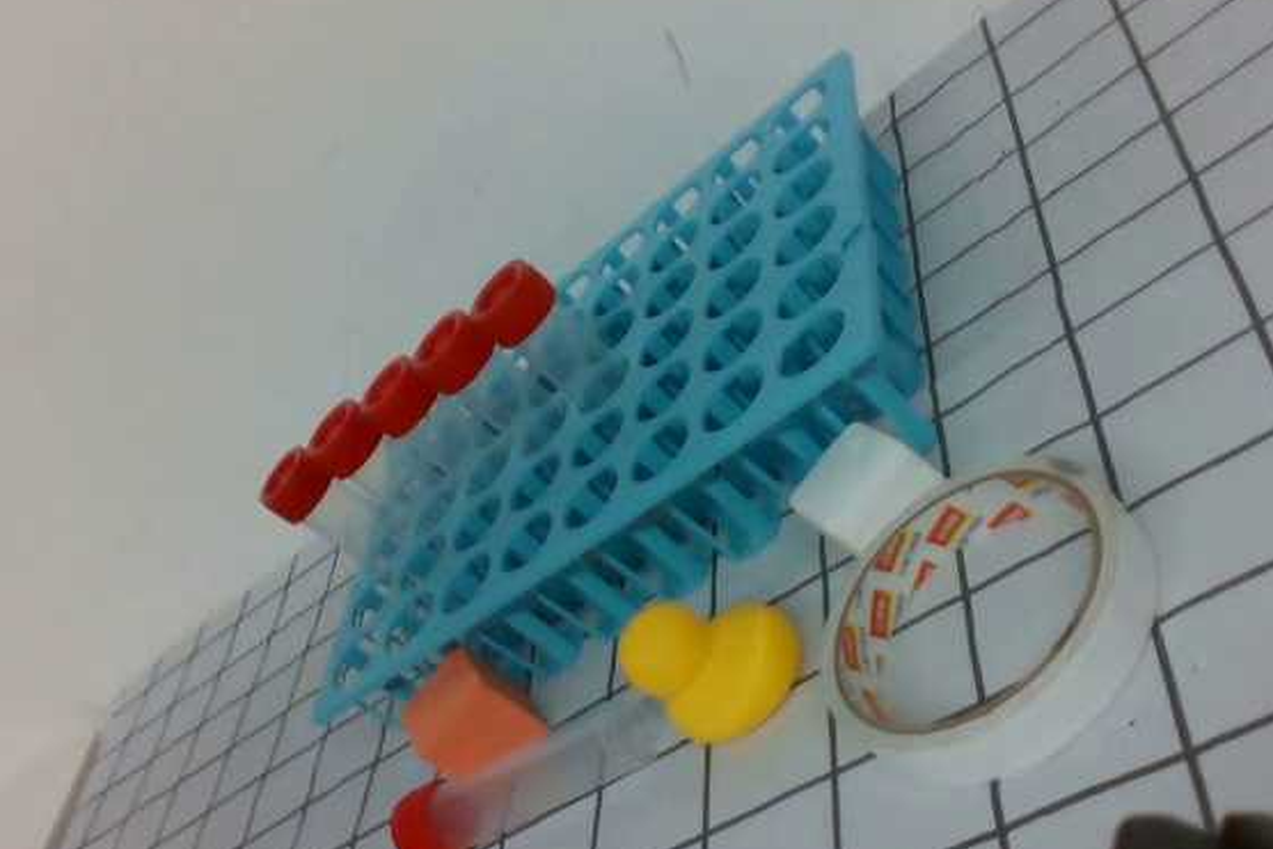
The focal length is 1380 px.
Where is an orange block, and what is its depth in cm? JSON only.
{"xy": [470, 717], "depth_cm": 44.8}
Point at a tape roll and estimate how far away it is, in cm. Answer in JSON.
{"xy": [1001, 735], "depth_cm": 30.8}
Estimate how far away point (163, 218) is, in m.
0.636
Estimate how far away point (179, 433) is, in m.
0.722
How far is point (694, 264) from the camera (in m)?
0.475
